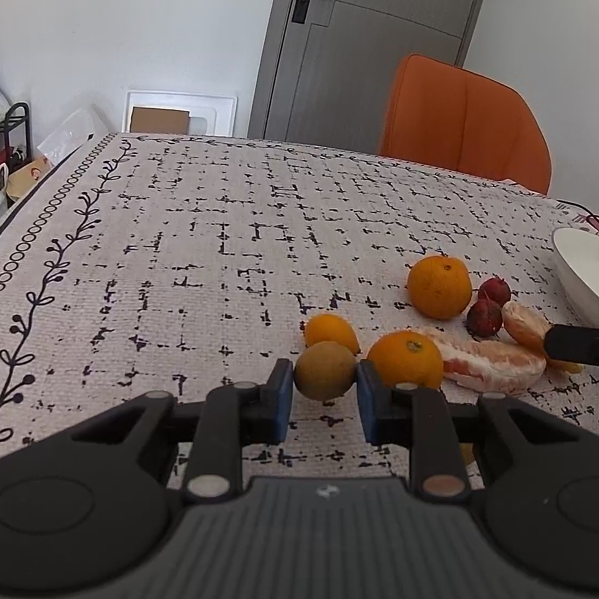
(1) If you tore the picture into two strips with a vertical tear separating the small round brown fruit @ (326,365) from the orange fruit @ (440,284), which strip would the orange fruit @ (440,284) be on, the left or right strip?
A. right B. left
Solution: A
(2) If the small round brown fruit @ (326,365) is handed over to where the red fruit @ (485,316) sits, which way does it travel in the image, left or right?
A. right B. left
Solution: A
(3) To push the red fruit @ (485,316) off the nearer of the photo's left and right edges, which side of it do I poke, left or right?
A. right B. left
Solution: B
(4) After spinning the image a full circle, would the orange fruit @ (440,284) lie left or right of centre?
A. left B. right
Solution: B
